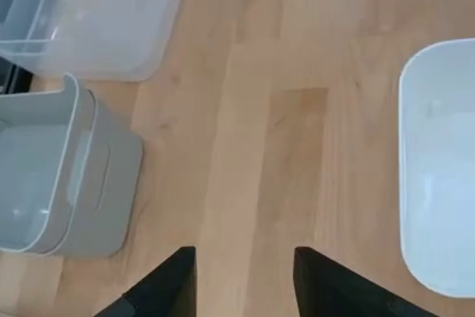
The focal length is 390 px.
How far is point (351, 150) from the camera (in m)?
0.293
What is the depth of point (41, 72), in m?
0.430
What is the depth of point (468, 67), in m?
0.219
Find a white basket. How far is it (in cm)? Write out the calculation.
Position in the image: (14, 179)
Edges: (3, 250), (25, 94)
Size in the image = √((25 − 3)² + (250 − 94)²) = 158 px
Actual size ≈ 15.0 cm
Distance = focal length × actual size ÷ size in the image = 390 × 15.0 ÷ 158 = 37.0 cm
